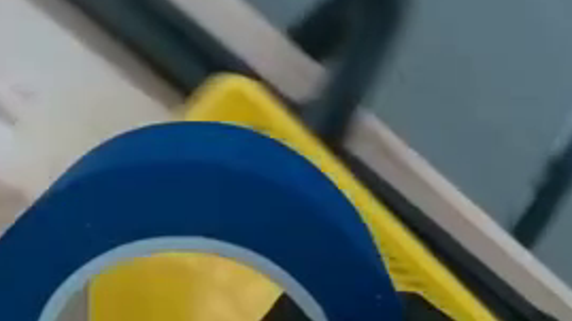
Input: depth check: pixel (396, 183) beyond pixel (547, 173)? (yes/no)
Output: No
Input: Compare the depth of pixel (220, 179) and pixel (379, 15). Which is farther?
Output: That's pixel (379, 15).
Input: Give me the direct distance from pixel (220, 179) to pixel (396, 183). [inches]
Output: About 8.1 in.
